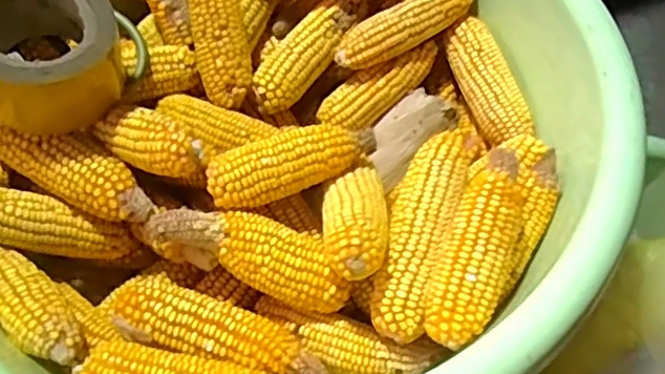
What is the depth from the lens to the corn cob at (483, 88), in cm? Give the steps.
Edges: (457, 23), (513, 136)
Real size parallel to the image plane ≈ 11.6 cm
Size in pixels = sqrt((513 - 457)^2 + (136 - 23)^2) = 126 px
Focal length ≈ 640 px
Depth = focal length * real size / size in pixels = 640 * 11.6 / 126 = 58.9 cm
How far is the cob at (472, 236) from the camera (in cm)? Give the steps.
Edges: (515, 153), (442, 345)
Real size parallel to the image plane ≈ 14.0 cm
Size in pixels = sqrt((515 - 442)^2 + (345 - 153)^2) = 205 px
Depth = focal length * real size / size in pixels = 640 * 14.0 / 205 = 43.7 cm
